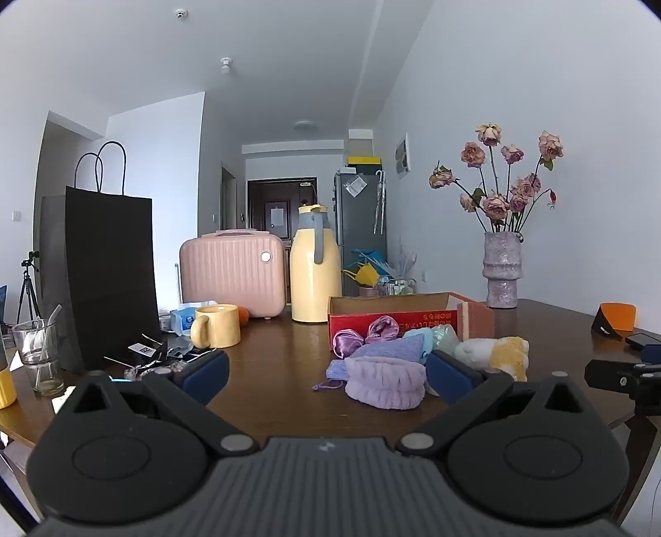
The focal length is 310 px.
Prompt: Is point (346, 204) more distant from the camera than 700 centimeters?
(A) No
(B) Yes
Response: A

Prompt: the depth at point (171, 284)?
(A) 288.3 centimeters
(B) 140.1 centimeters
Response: A

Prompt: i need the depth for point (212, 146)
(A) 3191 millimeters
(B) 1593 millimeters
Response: A

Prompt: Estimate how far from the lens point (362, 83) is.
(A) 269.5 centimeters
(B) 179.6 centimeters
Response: A

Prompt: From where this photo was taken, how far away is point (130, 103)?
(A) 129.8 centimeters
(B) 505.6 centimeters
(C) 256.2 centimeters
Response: C

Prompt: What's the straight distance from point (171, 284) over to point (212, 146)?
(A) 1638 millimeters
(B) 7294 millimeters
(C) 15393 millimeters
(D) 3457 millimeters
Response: A

